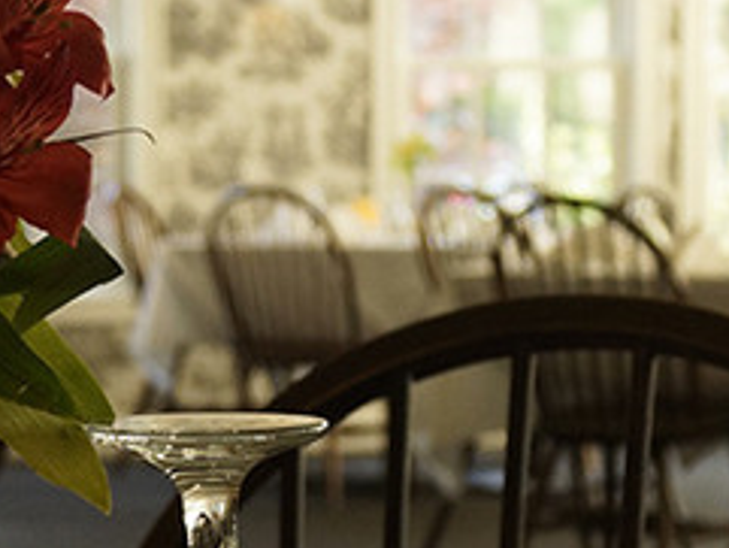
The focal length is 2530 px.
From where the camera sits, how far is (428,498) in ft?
23.1

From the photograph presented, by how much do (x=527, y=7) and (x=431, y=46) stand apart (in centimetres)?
39

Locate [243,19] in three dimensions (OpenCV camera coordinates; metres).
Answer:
(-0.42, -0.87, 8.69)

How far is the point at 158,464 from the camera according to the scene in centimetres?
77

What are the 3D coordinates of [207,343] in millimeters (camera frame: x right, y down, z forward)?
(-427, 189, 6859)

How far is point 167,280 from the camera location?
22.1 feet

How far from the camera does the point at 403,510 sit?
139 cm

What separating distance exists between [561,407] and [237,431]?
13.3ft

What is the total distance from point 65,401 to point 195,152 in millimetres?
7868

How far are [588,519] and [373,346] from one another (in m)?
3.83

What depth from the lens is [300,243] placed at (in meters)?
6.48

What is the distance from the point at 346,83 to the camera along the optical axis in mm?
8777

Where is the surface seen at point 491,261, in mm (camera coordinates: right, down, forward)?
(255, -24, 5095)

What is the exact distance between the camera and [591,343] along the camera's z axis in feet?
4.66

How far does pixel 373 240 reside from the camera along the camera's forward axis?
6.78 m

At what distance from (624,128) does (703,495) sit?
2.25 meters

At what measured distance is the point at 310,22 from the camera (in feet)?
28.7
